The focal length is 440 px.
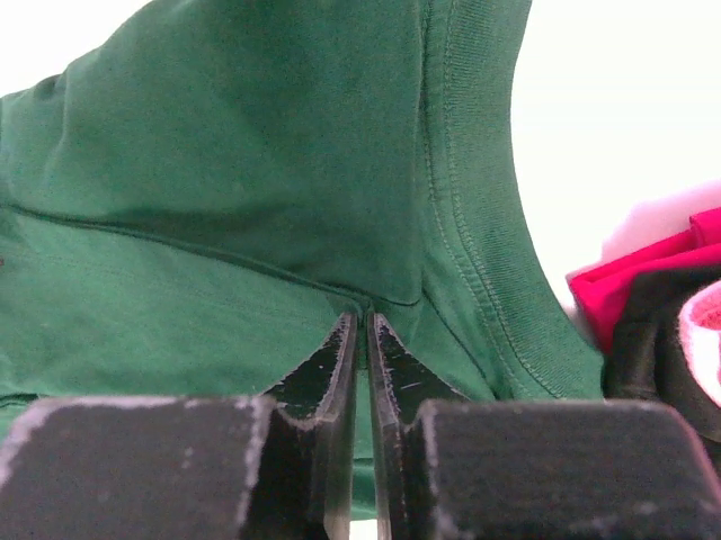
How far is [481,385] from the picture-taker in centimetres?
18.1

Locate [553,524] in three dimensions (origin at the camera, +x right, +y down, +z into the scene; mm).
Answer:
(13, 18, 30)

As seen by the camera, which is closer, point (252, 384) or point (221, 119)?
point (221, 119)

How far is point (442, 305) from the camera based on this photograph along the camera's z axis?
173 millimetres

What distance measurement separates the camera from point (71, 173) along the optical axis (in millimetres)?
160

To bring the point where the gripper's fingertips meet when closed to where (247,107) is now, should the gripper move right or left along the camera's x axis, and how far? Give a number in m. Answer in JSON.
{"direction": "left", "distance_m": 0.037}

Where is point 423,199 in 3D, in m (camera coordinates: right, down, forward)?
(0.020, -0.023, 0.154)

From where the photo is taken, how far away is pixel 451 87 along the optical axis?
137mm

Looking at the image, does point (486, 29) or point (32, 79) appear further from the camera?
point (32, 79)

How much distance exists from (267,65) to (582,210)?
11.8 centimetres

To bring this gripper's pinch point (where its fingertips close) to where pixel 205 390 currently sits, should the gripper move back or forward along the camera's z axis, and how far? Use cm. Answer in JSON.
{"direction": "forward", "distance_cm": 5.6}

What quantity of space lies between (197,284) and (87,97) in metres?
0.075

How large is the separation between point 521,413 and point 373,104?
0.116m

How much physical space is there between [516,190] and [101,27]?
0.163 m

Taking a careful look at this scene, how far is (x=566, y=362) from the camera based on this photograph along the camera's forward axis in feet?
0.543

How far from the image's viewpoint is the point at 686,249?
0.155 m

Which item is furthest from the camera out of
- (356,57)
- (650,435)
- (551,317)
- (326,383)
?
(551,317)

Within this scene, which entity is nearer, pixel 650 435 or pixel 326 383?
pixel 650 435

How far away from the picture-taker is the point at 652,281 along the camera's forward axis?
149mm

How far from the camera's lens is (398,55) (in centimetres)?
12.6

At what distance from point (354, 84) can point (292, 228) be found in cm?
5.6

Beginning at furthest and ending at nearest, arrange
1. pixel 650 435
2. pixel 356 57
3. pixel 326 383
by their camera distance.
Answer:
pixel 356 57 > pixel 326 383 > pixel 650 435

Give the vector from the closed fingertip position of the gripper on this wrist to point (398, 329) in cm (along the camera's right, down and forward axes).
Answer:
(1.3, 0.8, 2.1)

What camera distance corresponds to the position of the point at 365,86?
0.431ft

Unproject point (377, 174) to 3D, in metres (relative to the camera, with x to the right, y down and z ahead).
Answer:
(0.004, -0.029, 0.145)

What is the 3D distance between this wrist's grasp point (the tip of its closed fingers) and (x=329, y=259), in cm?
2.8

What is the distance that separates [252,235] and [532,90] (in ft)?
0.363
